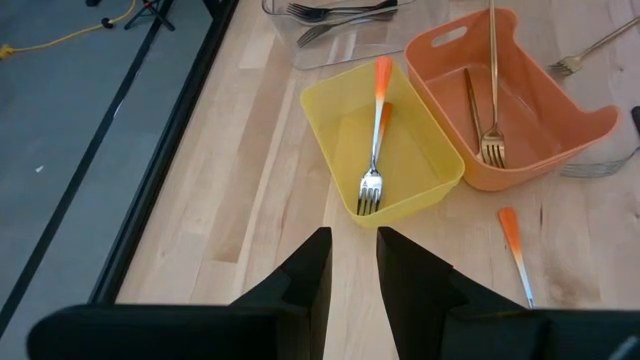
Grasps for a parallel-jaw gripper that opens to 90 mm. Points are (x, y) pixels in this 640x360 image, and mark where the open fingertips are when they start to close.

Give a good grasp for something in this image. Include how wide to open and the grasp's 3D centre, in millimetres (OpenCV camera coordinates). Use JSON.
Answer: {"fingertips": [[360, 159], [390, 147]], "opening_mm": 39, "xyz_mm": [65, -37, 402]}

